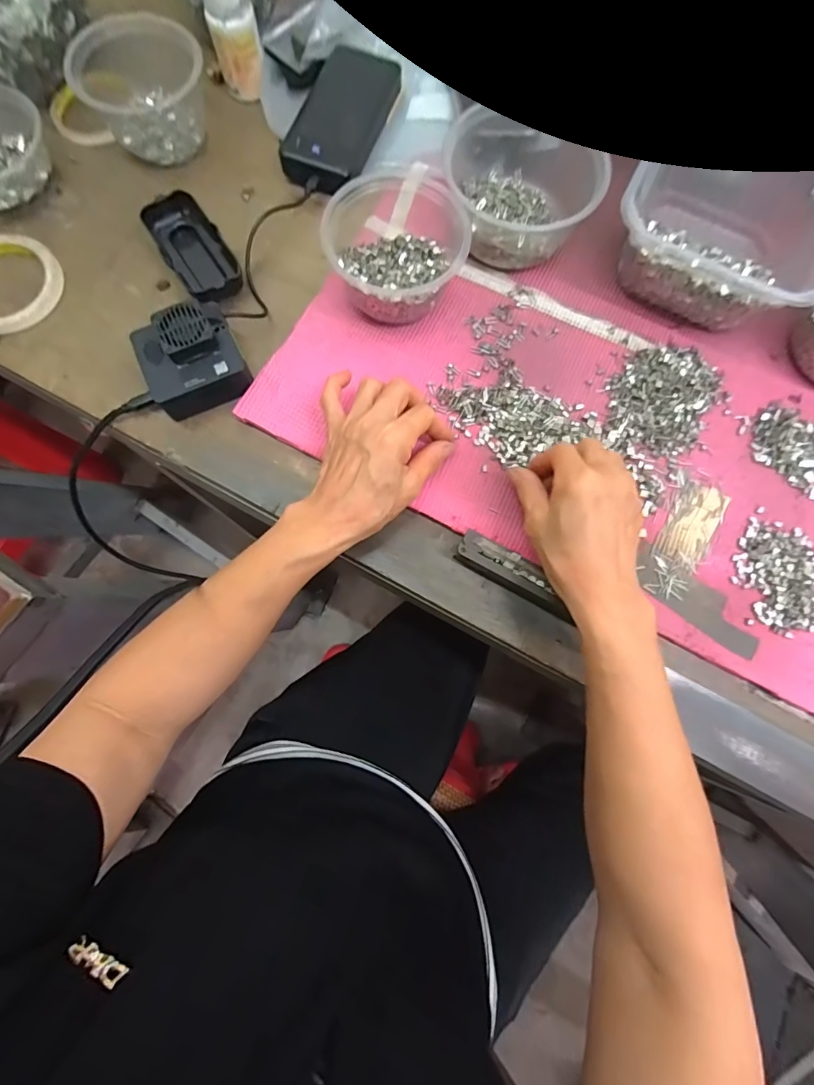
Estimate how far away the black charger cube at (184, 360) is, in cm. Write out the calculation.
Opposite edges: (168, 306), (210, 409)
True size ≈ 9.3 cm
Size in the image = √((210 − 168)² + (409 − 306)²) = 111 px
Focal length ≈ 440 px
Distance from the camera = focal length × true size ÷ size in the image = 440 × 9.3 ÷ 111 = 36.9 cm
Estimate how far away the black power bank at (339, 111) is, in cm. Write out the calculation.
Opposite edges: (370, 53), (302, 187)
True size ≈ 14.8 cm
Size in the image = √((370 − 302)² + (187 − 53)²) = 150 px
Distance from the camera = focal length × true size ÷ size in the image = 440 × 14.8 ÷ 150 = 43.4 cm
